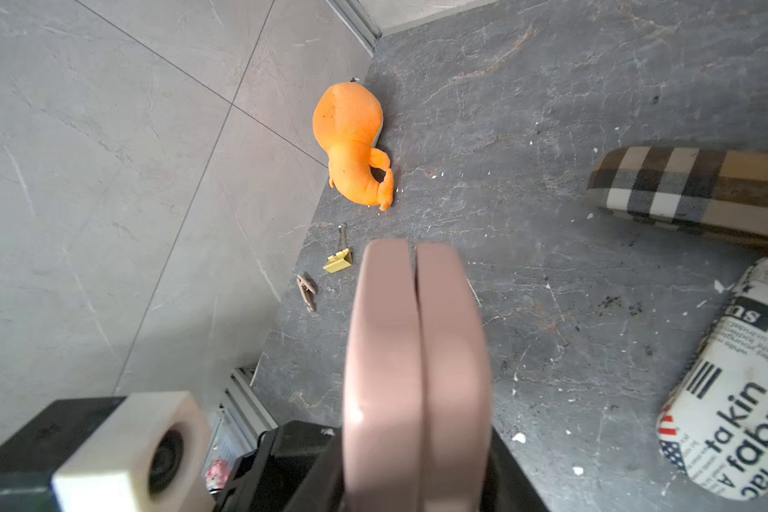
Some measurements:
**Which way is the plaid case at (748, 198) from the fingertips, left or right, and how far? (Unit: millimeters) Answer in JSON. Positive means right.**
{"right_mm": 231}

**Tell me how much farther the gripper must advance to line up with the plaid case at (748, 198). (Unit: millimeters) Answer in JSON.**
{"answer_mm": 152}

